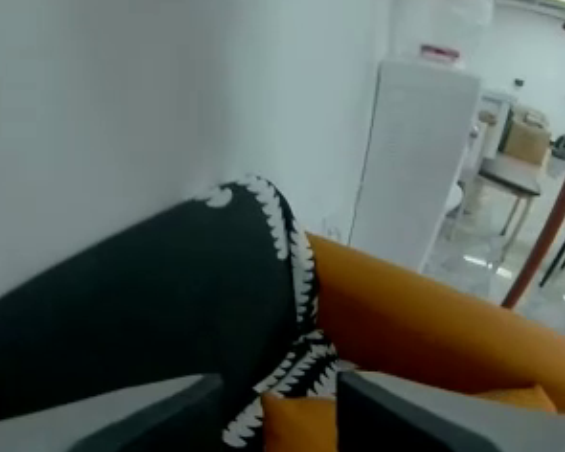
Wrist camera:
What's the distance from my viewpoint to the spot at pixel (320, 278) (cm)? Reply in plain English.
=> The depth of the spot at pixel (320, 278) is 42.8 centimeters.
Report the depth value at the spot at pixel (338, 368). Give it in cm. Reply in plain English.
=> The depth of the spot at pixel (338, 368) is 42.2 centimeters.
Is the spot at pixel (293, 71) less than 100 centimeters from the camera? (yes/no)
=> Yes.
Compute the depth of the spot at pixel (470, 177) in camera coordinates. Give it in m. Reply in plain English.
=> Along the camera's viewing axis, the spot at pixel (470, 177) is 1.260 meters out.
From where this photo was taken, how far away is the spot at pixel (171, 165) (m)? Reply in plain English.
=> The spot at pixel (171, 165) sits 0.304 meters from the camera.
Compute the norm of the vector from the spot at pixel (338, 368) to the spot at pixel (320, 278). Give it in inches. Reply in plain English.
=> From the spot at pixel (338, 368) to the spot at pixel (320, 278) it is 5.9 inches.
